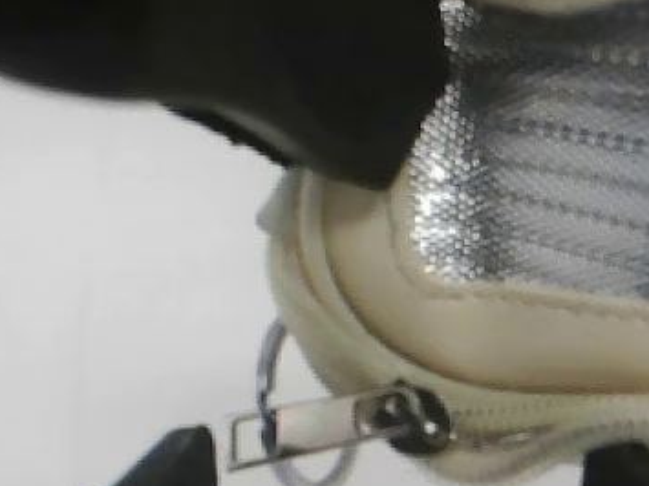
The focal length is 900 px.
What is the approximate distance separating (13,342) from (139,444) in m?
0.07

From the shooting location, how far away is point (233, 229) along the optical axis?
293mm

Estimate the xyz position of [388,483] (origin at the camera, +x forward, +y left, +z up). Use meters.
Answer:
(0.269, -0.019, -0.072)

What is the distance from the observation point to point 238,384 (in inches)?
11.62

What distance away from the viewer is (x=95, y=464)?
328 mm

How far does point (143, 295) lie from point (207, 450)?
0.21 m

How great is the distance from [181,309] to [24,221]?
77 mm

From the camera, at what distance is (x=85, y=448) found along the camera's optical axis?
0.33m

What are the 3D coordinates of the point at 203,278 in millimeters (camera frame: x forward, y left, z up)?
(300, 40, -12)

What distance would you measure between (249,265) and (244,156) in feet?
0.12

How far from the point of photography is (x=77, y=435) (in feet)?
1.09

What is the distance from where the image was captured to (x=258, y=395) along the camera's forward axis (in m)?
0.28

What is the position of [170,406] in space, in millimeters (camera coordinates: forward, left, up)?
(309, 52, -56)

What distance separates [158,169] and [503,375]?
8.37 inches

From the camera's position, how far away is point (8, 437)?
349 millimetres

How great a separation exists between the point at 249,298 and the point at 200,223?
0.03 meters

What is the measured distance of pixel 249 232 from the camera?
29.0 cm

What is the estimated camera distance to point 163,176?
1.004 feet
